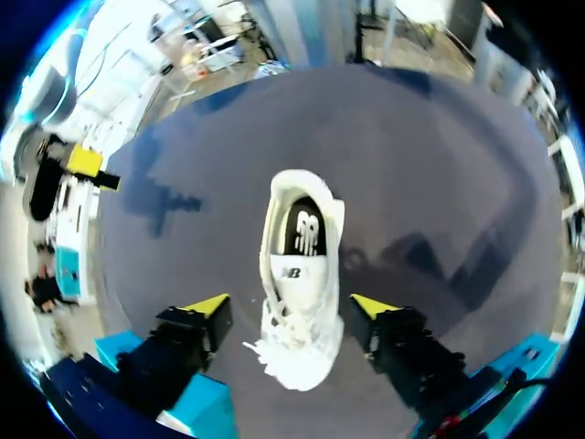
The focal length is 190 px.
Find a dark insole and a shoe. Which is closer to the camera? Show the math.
Dark insole: pixel (308, 230), depth ~ 23.6 cm
Shoe: pixel (297, 284), depth ~ 17.3 cm
Comparison: 17.3 < 23.6
Answer: shoe
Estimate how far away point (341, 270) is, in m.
0.26
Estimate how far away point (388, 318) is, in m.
0.07
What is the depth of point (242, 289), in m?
0.28
